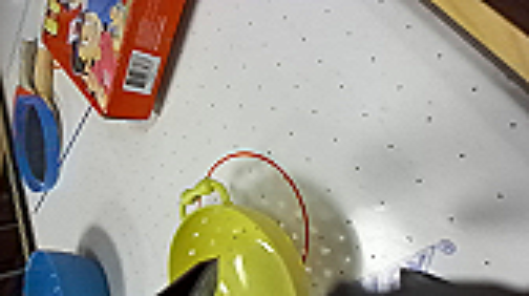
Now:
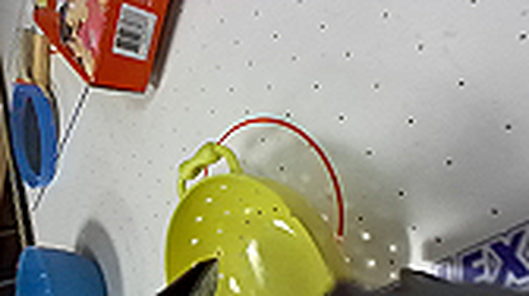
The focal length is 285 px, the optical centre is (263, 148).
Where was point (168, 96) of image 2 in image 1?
[168, 123]
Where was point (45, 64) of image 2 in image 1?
[48, 77]
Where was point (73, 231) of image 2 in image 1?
[76, 234]
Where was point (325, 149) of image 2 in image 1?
[297, 182]
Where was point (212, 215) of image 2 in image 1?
[207, 233]
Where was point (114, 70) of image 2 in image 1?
[124, 105]
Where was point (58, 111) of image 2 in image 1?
[61, 123]
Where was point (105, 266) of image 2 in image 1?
[108, 266]
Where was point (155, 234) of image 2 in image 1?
[156, 241]
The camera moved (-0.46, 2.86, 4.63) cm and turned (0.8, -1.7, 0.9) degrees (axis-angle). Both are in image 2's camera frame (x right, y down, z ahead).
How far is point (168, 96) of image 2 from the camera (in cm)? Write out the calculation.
In image 1: (168, 123)
Lens distortion: small
Without the rotation = (168, 123) rotated by (-0.8, 1.7, -0.9) degrees = (177, 129)
Shift in y = 129 - 96 = 33 px
Pixels from centre = 129 - 148 = -19 px
Depth = (focal length · move down - pixels from centre · move ahead) / shift = (285 · 2.86 - (-19) · 4.63) / 33 = (815.1 - (-87.97)) / 33 = 903.07 / 33 = 27.4 cm
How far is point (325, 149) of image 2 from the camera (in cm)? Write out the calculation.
In image 1: (297, 182)
Lens distortion: small
Without the rotation = (297, 182) rotated by (-0.8, 1.7, -0.9) degrees = (306, 186)
Shift in y = 186 - 149 = 37 px
Pixels from centre = 186 - 148 = 38 px
Depth = (focal length · move down - pixels from centre · move ahead) / shift = (285 · 2.86 - 38 · 4.63) / 37 = (815.1 - 175.94) / 37 = 639.16 / 37 = 17.3 cm
